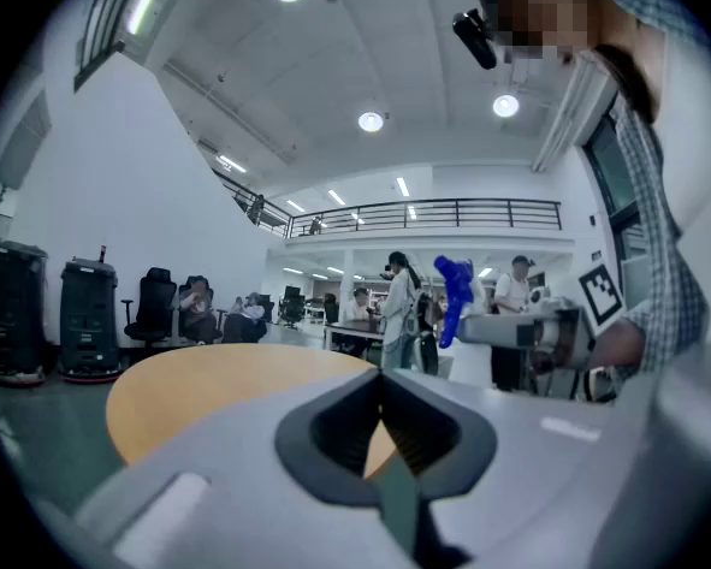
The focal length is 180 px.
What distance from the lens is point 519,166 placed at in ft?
8.54

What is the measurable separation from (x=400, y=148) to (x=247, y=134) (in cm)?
362.5

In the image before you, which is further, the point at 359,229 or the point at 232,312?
the point at 359,229

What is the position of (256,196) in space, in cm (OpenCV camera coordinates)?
(-227.9, -199.7, 367.6)

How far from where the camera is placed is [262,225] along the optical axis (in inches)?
163.50

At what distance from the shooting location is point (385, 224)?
374.4 centimetres

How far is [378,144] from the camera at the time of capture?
349.8 cm

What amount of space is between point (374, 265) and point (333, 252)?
1095 mm

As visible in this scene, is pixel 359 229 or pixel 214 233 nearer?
pixel 214 233

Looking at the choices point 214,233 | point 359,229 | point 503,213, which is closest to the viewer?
point 214,233

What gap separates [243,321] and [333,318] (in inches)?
49.82

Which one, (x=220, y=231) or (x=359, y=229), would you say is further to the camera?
(x=359, y=229)

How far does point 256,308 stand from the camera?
2.39 m

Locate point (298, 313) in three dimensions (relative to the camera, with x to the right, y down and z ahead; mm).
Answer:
(-1368, 697, 4285)

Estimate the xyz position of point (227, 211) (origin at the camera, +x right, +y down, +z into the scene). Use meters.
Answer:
(-1.798, -1.018, 2.180)

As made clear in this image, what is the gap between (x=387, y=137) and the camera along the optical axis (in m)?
3.37

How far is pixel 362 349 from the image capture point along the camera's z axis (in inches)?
99.48

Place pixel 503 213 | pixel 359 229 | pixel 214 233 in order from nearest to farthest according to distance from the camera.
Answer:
pixel 214 233
pixel 503 213
pixel 359 229

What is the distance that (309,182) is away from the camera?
4.34 metres

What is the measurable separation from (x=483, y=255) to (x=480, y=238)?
47.1 cm

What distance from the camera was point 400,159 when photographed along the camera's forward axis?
3437 mm

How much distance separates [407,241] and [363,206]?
1.37 meters

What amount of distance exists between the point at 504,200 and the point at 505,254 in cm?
108.4
